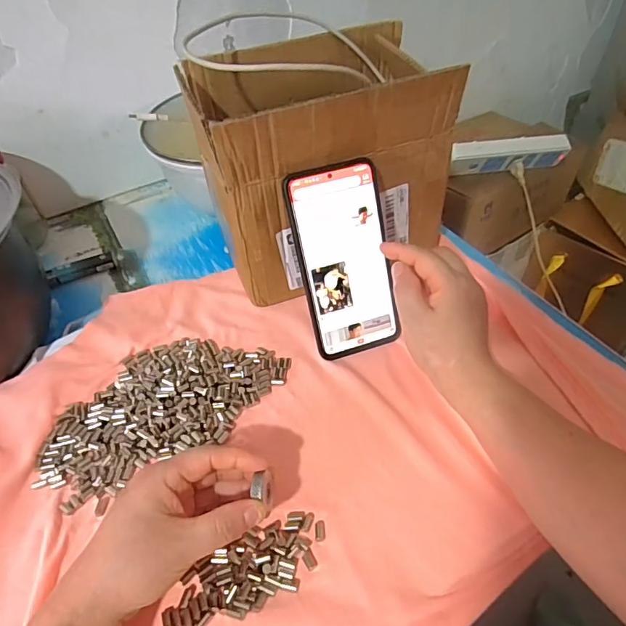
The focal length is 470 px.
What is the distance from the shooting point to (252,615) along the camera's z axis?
0.29 metres

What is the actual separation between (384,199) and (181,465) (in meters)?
0.28

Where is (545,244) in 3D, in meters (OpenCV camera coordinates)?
(0.435, -0.129, 0.883)

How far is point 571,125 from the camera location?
3.523 ft

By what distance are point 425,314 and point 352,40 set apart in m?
0.27

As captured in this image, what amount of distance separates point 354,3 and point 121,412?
617 millimetres

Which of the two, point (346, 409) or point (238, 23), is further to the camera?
point (238, 23)

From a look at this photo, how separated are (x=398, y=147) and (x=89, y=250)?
0.39 metres

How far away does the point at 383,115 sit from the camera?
360 mm

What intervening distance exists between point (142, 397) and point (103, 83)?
1.299 feet

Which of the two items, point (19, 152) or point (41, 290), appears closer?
point (41, 290)

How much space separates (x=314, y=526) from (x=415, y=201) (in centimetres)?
29.3

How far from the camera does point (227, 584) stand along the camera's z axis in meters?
0.30

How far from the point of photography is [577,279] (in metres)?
0.87

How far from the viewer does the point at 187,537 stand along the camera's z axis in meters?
0.27

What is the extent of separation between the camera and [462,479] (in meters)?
0.34

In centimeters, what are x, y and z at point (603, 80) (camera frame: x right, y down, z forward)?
(59.4, -47.5, 96.5)

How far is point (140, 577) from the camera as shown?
257 millimetres

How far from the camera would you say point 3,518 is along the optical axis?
339mm

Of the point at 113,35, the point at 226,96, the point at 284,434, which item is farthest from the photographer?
the point at 113,35

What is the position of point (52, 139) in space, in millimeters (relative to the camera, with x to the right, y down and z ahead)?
(-316, -211, 573)

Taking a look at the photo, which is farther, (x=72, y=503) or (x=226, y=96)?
(x=226, y=96)

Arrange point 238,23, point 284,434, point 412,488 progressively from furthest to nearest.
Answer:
point 238,23, point 284,434, point 412,488
